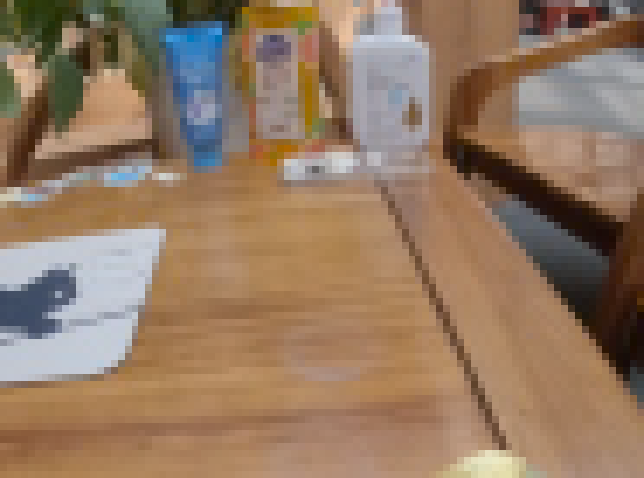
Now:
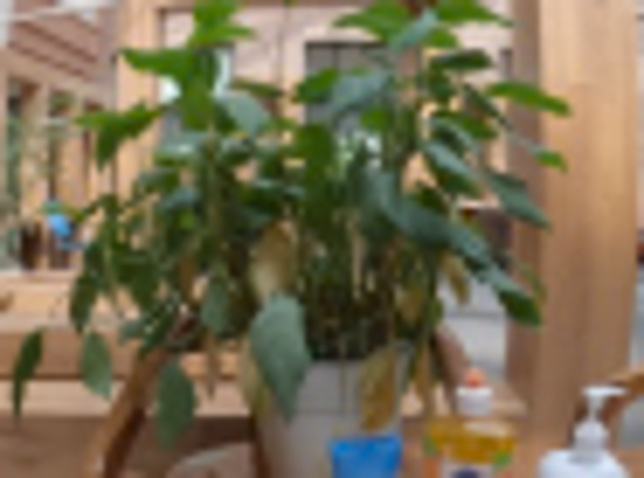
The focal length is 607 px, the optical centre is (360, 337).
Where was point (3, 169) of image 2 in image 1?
out of view
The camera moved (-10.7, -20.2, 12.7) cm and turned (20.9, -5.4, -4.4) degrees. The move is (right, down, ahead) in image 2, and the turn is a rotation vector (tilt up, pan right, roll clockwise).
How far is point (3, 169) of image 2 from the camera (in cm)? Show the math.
Match in image 1: out of view, so can't triangulate
Depth ≈ 505.6 cm
